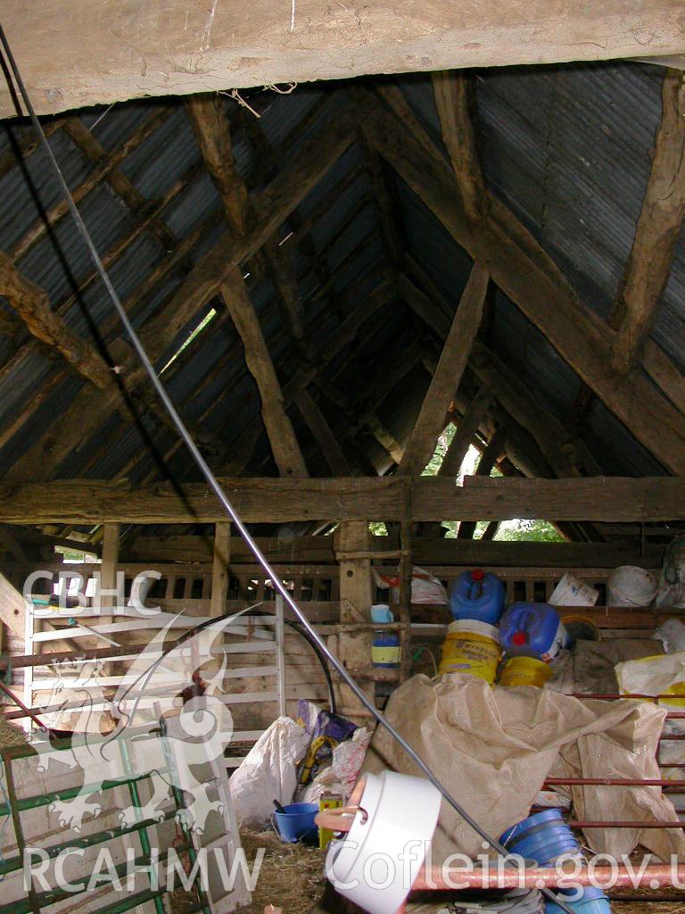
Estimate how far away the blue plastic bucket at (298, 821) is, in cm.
488.7
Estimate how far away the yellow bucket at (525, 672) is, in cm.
563.7
